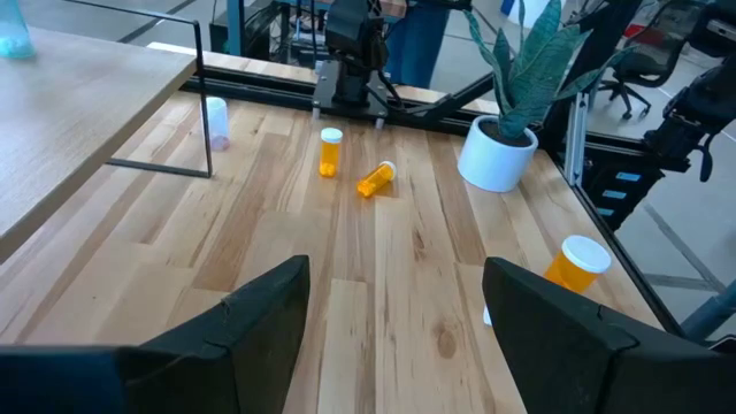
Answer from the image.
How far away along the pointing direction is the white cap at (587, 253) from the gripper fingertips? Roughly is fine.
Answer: 24 centimeters
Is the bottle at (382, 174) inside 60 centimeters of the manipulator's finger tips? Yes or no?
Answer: yes
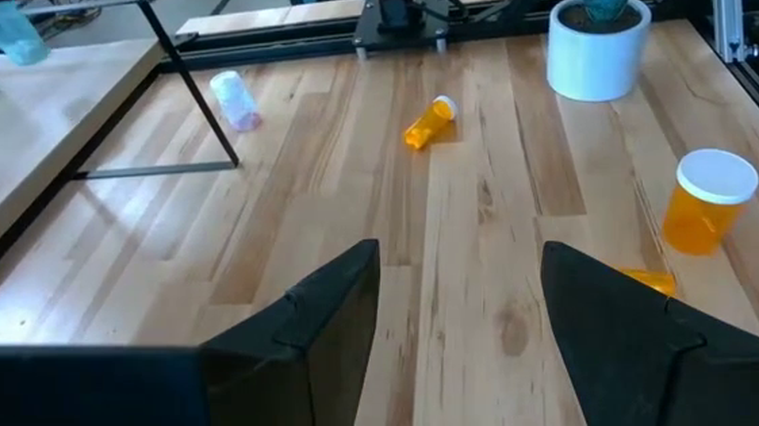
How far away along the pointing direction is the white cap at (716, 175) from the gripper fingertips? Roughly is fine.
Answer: 18 centimeters
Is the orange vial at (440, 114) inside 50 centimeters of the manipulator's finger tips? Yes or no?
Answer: yes
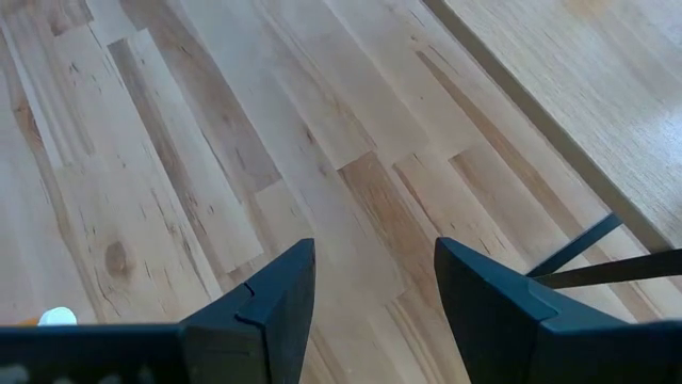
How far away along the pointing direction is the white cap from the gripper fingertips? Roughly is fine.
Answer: 12 centimeters
